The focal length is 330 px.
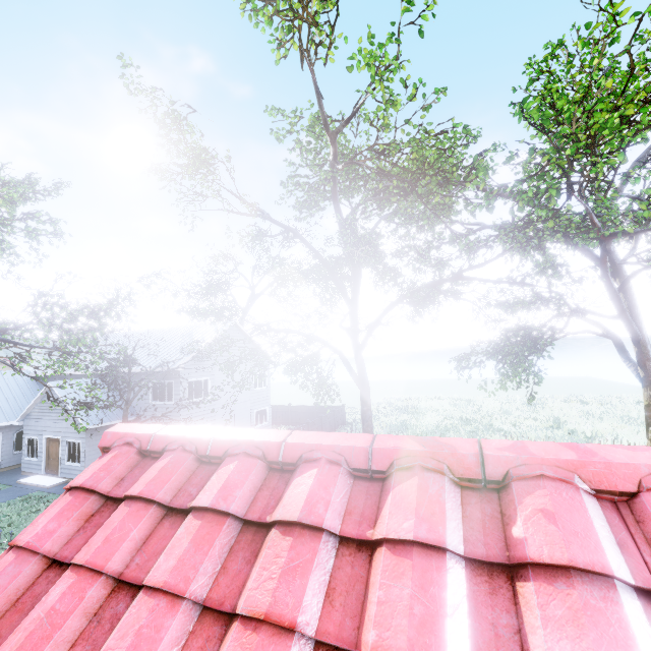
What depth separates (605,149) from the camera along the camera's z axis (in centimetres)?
576

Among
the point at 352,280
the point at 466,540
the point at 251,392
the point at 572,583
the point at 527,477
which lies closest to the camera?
the point at 572,583

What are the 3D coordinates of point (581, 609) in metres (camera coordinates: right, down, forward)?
(0.85, 0.94, 1.08)

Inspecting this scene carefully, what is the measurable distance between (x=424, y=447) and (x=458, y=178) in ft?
31.1

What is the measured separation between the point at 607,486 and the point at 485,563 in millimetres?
628

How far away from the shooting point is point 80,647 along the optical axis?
1446 millimetres

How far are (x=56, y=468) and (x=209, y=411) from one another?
28.7ft

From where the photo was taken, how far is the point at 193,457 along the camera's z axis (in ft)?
7.38

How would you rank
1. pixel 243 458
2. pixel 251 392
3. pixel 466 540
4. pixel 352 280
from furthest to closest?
pixel 251 392, pixel 352 280, pixel 243 458, pixel 466 540

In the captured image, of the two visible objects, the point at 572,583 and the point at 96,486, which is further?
the point at 96,486

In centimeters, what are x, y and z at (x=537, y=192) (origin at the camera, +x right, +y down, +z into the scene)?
(424, -265, 651)

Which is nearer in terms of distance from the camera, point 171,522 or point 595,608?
point 595,608

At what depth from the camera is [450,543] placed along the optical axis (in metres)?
1.36

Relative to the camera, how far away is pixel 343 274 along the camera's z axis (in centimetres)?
1758

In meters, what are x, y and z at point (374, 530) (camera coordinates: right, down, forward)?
(0.23, 0.96, 1.52)

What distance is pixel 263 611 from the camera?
130 centimetres

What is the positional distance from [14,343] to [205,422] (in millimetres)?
12850

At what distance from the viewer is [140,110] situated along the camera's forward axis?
10.4m

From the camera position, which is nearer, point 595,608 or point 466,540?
point 595,608

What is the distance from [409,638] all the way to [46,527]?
2185 mm

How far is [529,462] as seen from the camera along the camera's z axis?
1544 millimetres

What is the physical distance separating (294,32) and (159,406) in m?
19.8

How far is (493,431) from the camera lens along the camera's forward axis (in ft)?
81.8
